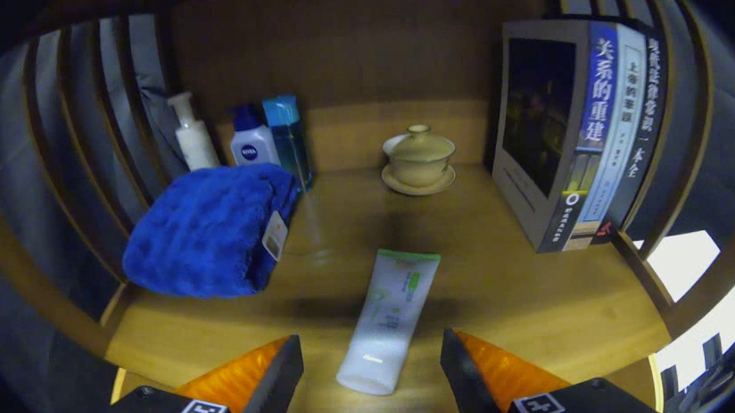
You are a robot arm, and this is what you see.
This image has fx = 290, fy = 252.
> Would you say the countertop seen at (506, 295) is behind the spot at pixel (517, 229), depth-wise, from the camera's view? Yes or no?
No.
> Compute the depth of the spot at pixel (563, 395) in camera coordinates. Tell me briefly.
Depth: 5.7 cm.
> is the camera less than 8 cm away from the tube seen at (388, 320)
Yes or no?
No.
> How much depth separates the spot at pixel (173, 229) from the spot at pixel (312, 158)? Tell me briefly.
Just about 17.8 cm.
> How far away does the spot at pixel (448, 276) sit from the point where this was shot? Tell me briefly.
24.6 cm, roughly.
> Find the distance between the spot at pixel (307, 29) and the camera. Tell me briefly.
Roughly 30.4 cm from the viewpoint.
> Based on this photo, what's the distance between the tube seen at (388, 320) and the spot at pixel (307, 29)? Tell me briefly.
~38.6 cm
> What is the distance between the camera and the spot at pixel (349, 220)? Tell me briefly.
Roughly 33.0 cm.
